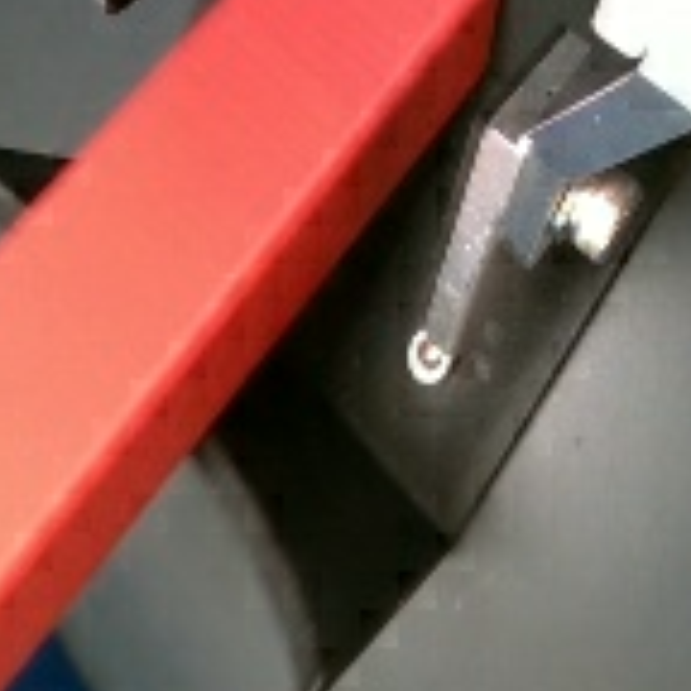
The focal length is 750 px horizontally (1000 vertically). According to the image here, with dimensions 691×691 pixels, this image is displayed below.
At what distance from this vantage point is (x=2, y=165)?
16.5cm

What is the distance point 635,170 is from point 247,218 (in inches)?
3.14

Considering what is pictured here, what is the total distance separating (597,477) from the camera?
0.576ft

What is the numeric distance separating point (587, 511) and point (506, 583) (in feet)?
0.075

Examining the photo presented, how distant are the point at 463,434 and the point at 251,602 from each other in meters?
0.074

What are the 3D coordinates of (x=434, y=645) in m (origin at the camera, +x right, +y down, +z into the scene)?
(0.021, 0.055, 0.193)

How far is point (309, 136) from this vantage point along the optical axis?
0.138m

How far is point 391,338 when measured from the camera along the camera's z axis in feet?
0.608

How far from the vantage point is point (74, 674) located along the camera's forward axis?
23.9 centimetres

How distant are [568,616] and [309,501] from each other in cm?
6.5

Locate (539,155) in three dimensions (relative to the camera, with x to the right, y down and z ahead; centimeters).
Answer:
(2.8, -2.1, 11.4)

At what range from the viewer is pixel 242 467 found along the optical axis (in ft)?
0.483

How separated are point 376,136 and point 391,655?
0.104 m

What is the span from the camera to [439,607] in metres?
0.192

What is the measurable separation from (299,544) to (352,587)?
1.1cm

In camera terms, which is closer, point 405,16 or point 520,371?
point 405,16

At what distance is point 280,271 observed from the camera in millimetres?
136

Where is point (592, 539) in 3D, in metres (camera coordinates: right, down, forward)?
(0.053, 0.032, 0.177)

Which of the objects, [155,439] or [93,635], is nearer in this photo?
[155,439]

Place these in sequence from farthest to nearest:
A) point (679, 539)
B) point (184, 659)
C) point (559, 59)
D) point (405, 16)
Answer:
point (184, 659) → point (679, 539) → point (405, 16) → point (559, 59)

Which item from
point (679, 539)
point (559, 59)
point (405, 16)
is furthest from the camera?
point (679, 539)

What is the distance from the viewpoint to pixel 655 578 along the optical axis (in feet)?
0.565

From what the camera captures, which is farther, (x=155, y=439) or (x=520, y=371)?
(x=520, y=371)
